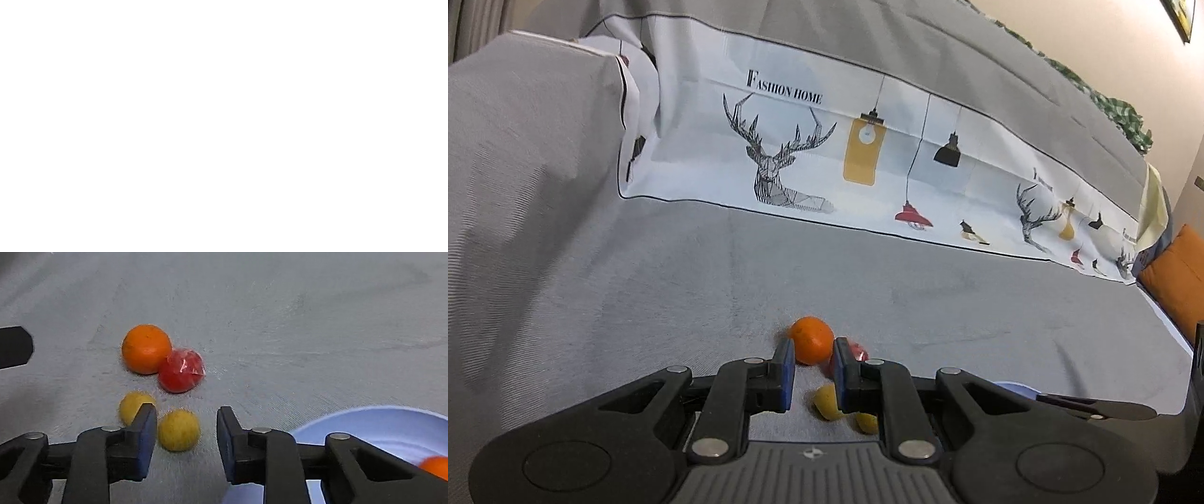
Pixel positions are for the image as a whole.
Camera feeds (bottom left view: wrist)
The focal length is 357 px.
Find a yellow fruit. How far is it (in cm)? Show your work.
Position in the image: (178, 430)
Edge pixels: (178, 408), (178, 452)
Span in pixels = 452 − 408 = 44 px
Real span ≈ 2.8 cm
Depth = focal length × real span / span in pixels = 357 × 2.8 / 44 = 22.7 cm
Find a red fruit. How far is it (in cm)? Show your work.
Position in the image: (182, 369)
Edge pixels: (168, 392), (195, 352)
Span in pixels = √((195 − 168)² + (392 − 352)²) = 48 px
Real span ≈ 3.5 cm
Depth = focal length × real span / span in pixels = 357 × 3.5 / 48 = 26.0 cm
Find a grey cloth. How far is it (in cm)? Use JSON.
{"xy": [333, 307], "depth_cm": 31.1}
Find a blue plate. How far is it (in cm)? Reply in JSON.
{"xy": [381, 420], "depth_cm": 19.0}
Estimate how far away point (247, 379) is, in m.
0.262
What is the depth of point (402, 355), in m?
0.254
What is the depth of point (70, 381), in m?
0.277
